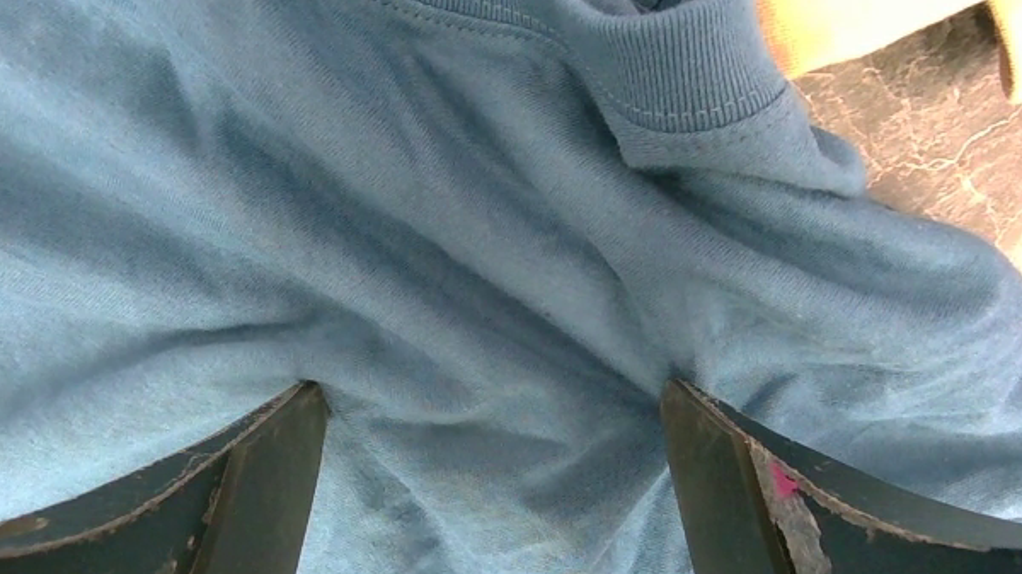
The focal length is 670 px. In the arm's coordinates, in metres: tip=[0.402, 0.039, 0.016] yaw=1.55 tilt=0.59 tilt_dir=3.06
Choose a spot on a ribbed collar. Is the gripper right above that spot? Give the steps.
Ribbed collar: pixel (683, 65)
Going straight down, the gripper lands at: (492, 397)
Offset right in the image ≈ 0.031 m
Offset up in the image ≈ 0.069 m
Image right, in the arm's axes = (cos(yaw), sin(yaw)) = (cos(1.55), sin(1.55)) = (0.021, 1.000)
Image up, in the arm's axes = (-sin(yaw), cos(yaw)) = (-1.000, 0.021)
Move = offset right × image right + offset up × image up = 0.031 × (0.021, 1.000) + 0.069 × (-1.000, 0.021) = (-0.068, 0.032) m
Goal = tip + move = (0.402, 0.039) + (-0.068, 0.032) = (0.334, 0.071) m
Length of the move = √((-0.068)² + 0.032²) = 0.075 m
Lined up (within 0.02 m)? 0.075 ≥ 0.02, so no
